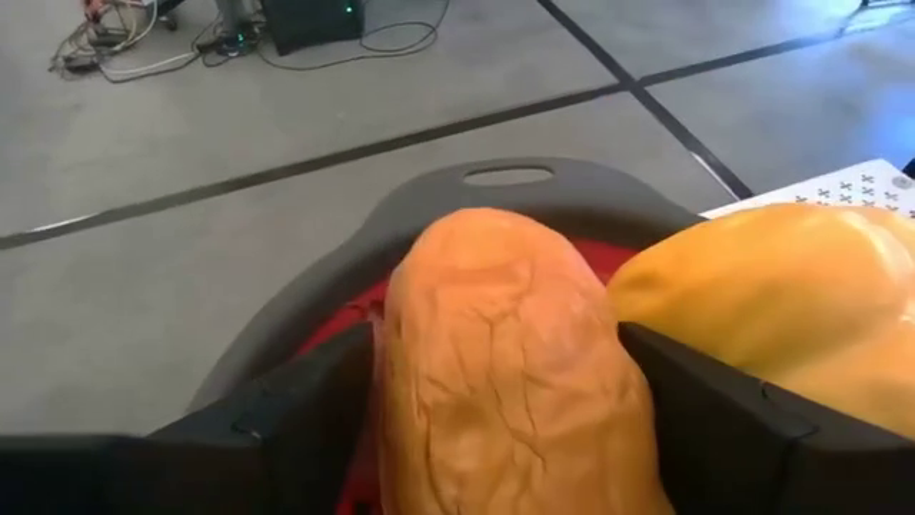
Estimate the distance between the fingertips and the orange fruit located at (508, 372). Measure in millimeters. Approximately 26 mm.
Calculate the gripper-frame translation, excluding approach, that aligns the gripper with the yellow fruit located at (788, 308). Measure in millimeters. Right by 51 mm, up by 18 mm.
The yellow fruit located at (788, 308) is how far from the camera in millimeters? Approximately 86 mm.
